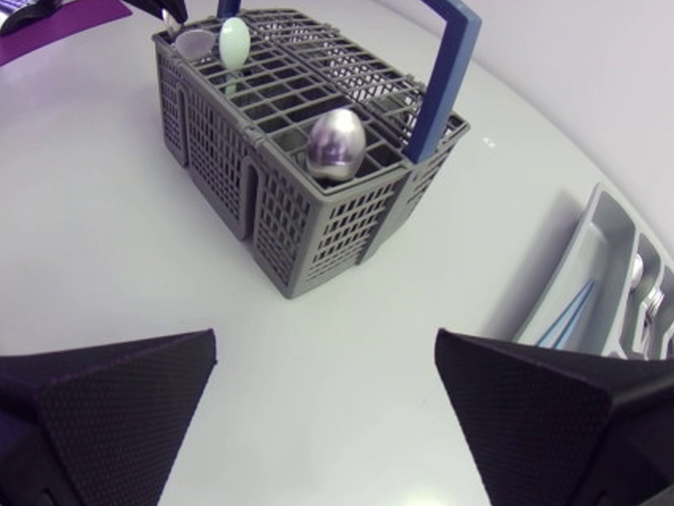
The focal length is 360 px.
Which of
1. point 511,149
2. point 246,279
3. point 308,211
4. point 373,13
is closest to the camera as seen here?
point 308,211

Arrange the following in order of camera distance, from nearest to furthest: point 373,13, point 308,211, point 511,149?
point 308,211, point 511,149, point 373,13

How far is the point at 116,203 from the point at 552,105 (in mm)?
739

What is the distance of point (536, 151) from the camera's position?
49.6 cm

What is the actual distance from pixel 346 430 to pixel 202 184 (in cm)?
22.2

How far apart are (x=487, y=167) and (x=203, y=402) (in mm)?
409

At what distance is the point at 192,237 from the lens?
272mm

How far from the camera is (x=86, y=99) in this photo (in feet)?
1.085

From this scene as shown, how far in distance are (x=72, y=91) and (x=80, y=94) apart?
0.063 feet

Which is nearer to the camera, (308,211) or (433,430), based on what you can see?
(308,211)

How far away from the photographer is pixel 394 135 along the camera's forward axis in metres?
0.202

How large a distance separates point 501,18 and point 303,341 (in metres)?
0.712

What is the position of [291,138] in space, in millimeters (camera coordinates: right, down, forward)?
(-25, -62, 189)

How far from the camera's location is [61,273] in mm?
223

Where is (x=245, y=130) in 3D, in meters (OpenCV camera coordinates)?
(-0.048, -0.064, 0.178)

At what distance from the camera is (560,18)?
0.468 m

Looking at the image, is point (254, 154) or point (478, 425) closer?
point (478, 425)

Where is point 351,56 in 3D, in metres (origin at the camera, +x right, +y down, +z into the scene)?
(0.012, -0.154, 0.253)

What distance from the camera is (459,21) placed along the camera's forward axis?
0.132 meters

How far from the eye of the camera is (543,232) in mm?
385

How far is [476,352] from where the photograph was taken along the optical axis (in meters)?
0.082

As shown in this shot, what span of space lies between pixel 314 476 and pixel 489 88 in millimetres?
666

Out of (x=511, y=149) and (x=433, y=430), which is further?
(x=511, y=149)
